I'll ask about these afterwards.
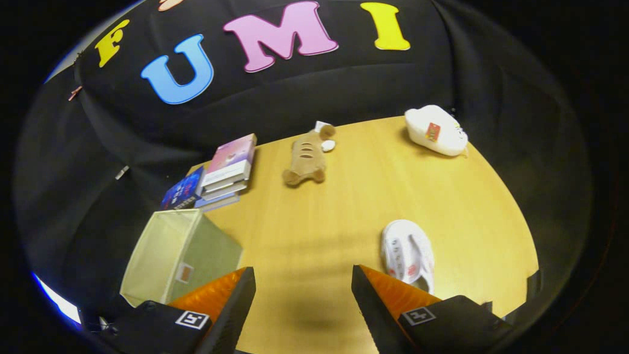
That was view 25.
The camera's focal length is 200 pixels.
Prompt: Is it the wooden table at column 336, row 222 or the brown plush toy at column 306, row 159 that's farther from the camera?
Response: brown plush toy

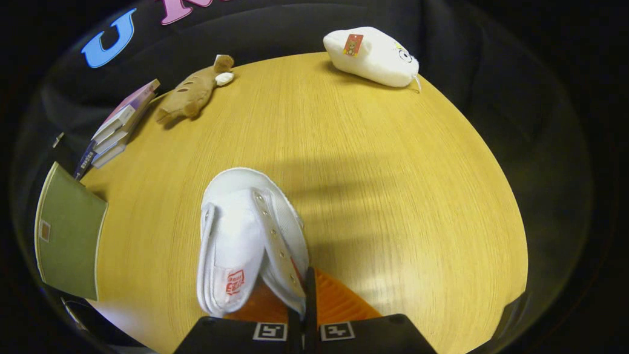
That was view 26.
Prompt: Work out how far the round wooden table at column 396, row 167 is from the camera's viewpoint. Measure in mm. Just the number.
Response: 215

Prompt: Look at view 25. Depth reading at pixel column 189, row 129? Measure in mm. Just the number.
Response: 740

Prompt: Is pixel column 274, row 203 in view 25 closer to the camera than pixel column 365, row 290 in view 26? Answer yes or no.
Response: no

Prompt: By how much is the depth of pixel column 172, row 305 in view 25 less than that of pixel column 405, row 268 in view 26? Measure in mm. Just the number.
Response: 87

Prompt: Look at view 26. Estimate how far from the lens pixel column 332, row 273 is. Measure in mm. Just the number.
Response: 156

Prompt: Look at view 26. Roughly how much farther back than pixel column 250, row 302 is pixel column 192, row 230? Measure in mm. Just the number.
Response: 110

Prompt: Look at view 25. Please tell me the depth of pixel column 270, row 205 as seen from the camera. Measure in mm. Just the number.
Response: 526

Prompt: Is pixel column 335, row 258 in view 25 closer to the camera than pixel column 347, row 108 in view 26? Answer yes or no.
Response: no

